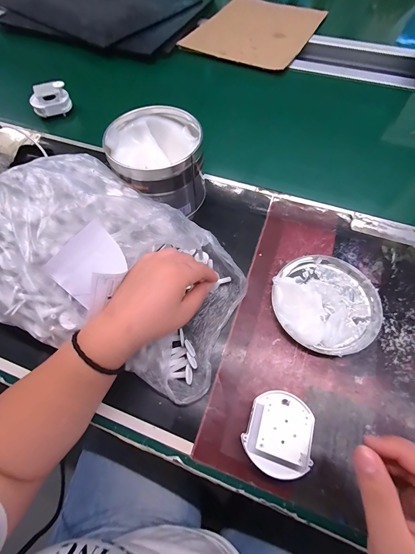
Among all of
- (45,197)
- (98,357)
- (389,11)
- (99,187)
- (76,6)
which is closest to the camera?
(98,357)

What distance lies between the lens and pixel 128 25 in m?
0.653

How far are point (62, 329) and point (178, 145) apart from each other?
11.47 inches

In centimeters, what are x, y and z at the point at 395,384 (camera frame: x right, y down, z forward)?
(20.7, 11.8, 29.6)

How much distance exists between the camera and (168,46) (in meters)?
0.648

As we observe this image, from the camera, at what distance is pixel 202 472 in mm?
264

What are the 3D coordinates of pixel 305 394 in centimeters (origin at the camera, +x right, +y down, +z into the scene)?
(10.7, 12.7, 29.2)

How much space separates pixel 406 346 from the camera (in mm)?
315

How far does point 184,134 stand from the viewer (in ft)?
1.264

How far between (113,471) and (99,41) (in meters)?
0.887

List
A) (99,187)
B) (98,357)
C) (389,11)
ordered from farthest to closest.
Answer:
1. (389,11)
2. (99,187)
3. (98,357)

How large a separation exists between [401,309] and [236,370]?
0.222 metres

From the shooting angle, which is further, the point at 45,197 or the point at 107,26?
the point at 107,26

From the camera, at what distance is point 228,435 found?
0.276 meters

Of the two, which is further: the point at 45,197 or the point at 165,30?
the point at 165,30

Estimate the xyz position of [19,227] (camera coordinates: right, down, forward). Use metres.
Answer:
(-0.193, -0.051, 0.275)

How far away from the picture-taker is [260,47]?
0.657 meters

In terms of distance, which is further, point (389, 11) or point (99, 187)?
point (389, 11)

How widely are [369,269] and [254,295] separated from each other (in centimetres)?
16.4

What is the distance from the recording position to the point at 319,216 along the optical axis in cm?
40.7

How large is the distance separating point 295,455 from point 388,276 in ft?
0.847

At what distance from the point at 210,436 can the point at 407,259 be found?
34.4 centimetres

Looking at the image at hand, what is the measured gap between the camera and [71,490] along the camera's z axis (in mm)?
411
